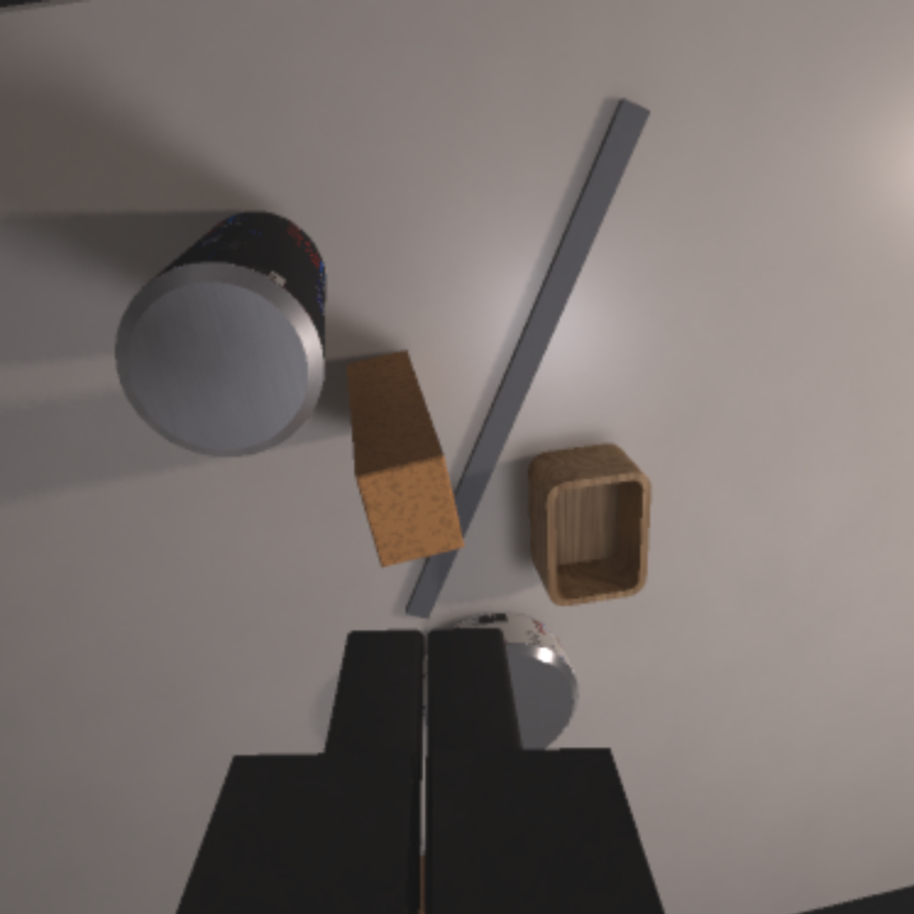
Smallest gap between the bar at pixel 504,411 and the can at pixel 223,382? 9.0 cm
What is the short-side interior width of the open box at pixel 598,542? 4.3 cm
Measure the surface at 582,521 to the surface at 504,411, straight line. 7.8 cm
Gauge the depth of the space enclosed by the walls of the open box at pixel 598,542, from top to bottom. 3.1 cm
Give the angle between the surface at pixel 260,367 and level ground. 0 degrees
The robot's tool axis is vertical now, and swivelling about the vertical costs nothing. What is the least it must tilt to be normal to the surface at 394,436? 90 degrees
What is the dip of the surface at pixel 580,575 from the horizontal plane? 89 degrees
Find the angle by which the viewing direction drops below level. 64 degrees
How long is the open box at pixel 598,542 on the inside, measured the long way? 6.2 cm
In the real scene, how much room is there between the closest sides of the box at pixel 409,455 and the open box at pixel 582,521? 6.1 cm
